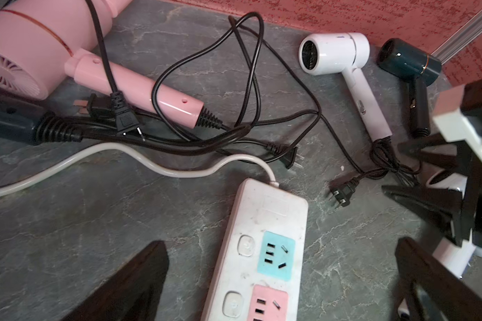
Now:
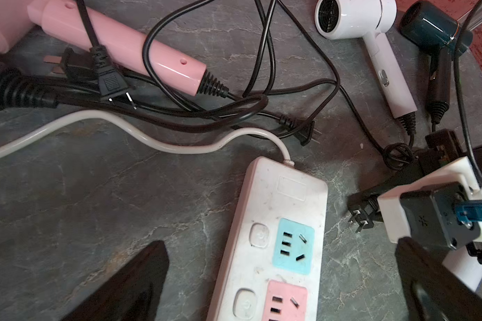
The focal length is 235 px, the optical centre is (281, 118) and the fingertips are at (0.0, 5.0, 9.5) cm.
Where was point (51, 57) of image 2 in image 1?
[79, 101]
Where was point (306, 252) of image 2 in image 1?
[287, 260]
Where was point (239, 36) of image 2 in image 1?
[233, 76]
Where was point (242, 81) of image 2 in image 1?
[234, 114]
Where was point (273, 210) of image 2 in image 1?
[258, 224]
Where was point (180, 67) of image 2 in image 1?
[182, 105]
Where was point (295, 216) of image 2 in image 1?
[278, 229]
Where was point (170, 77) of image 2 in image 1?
[173, 113]
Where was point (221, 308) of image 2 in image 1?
[212, 307]
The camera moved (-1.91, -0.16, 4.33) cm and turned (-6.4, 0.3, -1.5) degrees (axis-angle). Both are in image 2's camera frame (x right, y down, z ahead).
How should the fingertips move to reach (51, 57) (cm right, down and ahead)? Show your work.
In image 1: (79, 101)
Lens distortion: small
Without the rotation = (79, 101) rotated by (6.4, -0.3, 1.5) degrees = (74, 69)
Shift in x = 74 - 51 = 23 px
Pixels from centre = 74 - 281 = -207 px
Depth = (focal length * move right - pixels from centre * move ahead) / shift = (235 * (-1.91) - (-207) * 4.33) / 23 = (-448.85 - (-896.31)) / 23 = 447.46 / 23 = 19.5 cm
Right of the camera ≈ -19.2 cm
Down from the camera ≈ -4.7 cm
Offset = (right, down, depth) - fingertips = (-19.2, -4.7, 19.5) - (0.0, 5.0, 9.5) = (-19.2, -9.7, 10.0) cm
Would closing now pinch that exact spot? no
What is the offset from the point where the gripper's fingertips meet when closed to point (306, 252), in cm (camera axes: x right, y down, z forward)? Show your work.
In image 1: (287, 260)
Lens distortion: small
Without the rotation = (287, 260) rotated by (6.4, -0.3, 1.5) degrees = (282, 226)
Shift in y = 226 - 252 = -26 px
Pixels from centre = 226 - 118 = 108 px
Depth = (focal length * move down - pixels from centre * move ahead) / shift = (235 * (-0.16) - 108 * 4.33) / (-26) = (-37.6 - 467.64) / (-26) = -505.24 / (-26) = 19.4 cm
Right of the camera ≈ 2.1 cm
Down from the camera ≈ 10.3 cm
Offset = (right, down, depth) - fingertips = (2.1, 10.3, 19.4) - (0.0, 5.0, 9.5) = (2.1, 5.3, 9.9) cm
Would closing now pinch that exact spot? no
